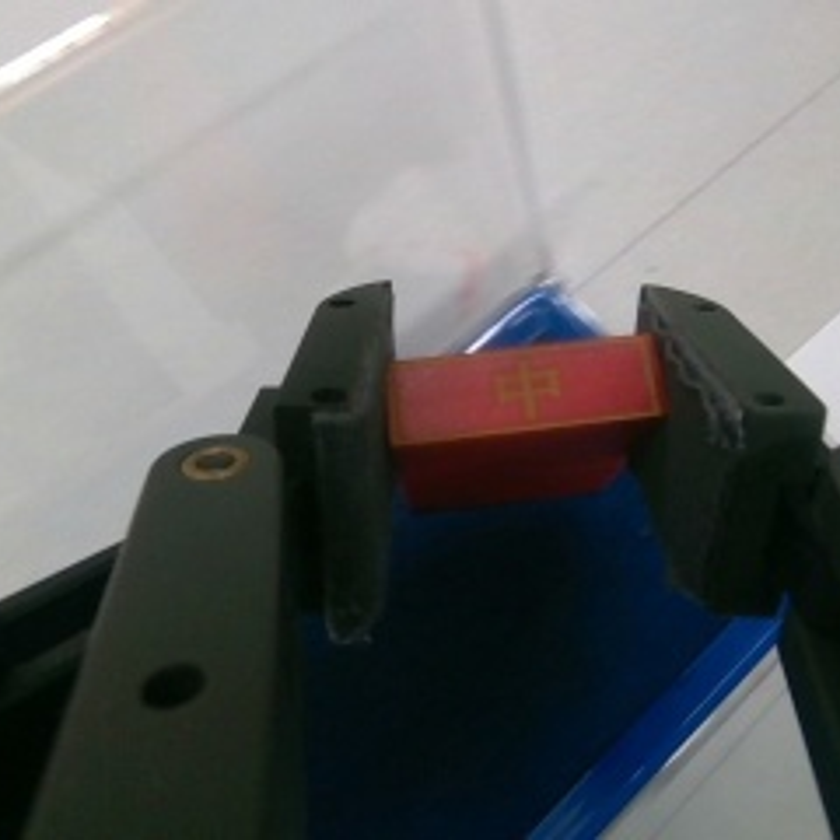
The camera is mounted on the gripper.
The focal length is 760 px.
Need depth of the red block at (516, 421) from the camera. Roughly 98 millimetres from the viewpoint.
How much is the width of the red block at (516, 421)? The red block at (516, 421): about 35 millimetres.
